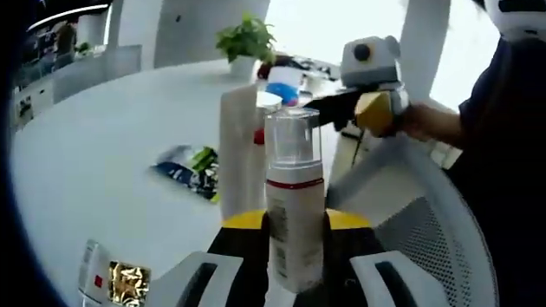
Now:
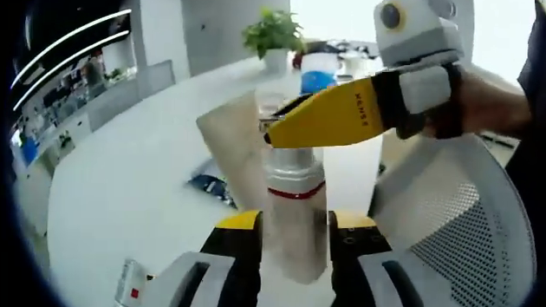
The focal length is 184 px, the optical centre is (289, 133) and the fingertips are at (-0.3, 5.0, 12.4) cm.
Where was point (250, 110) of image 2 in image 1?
[252, 103]
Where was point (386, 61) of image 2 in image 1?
[347, 82]
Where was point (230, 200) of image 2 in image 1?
[196, 188]
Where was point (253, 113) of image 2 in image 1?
[253, 106]
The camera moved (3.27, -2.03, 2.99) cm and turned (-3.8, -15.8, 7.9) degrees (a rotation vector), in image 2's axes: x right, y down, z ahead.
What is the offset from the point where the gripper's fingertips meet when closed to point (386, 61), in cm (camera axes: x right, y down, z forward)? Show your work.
In image 1: (347, 82)
Lens distortion: too large to triangulate
Depth by eye ~ 14.5 cm
Right of the camera ~ 9.1 cm
Down from the camera ~ -6.7 cm
Offset = (right, down, depth) - fingertips = (9.1, -6.7, 14.5) - (-0.3, 5.0, 12.4) = (9.4, -11.7, 2.1) cm
Between the fingers? no
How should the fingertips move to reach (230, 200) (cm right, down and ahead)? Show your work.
In image 1: (196, 188)
Lens distortion: too large to triangulate
Depth by eye ~ 26.5 cm
Right of the camera ~ -9.3 cm
Down from the camera ~ 10.6 cm
Offset = (right, down, depth) - fingertips = (-9.3, 10.6, 26.5) - (-0.3, 5.0, 12.4) = (-9.0, 5.6, 14.1) cm
Between the fingers? no
